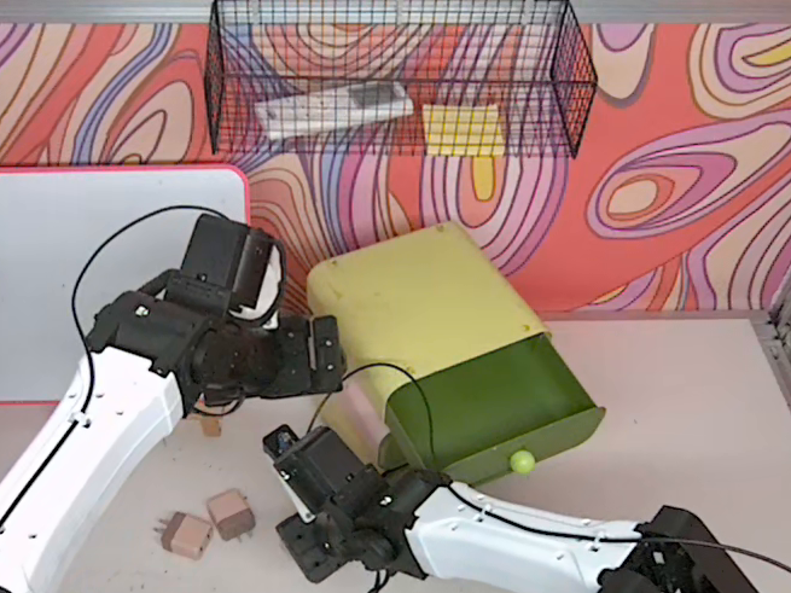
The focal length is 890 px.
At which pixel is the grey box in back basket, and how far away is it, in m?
(360, 102), 0.899 m
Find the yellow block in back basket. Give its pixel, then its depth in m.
(483, 123), 0.919 m
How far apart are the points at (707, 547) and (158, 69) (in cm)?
76.6
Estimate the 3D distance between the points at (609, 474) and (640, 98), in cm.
44.0
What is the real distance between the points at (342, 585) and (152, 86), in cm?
60.0
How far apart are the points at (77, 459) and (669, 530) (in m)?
0.367
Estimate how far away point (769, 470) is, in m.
1.076
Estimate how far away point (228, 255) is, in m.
0.632
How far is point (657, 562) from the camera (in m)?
0.578
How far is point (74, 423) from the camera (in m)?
0.535
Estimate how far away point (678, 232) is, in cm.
116.5
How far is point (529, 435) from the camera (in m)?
0.839
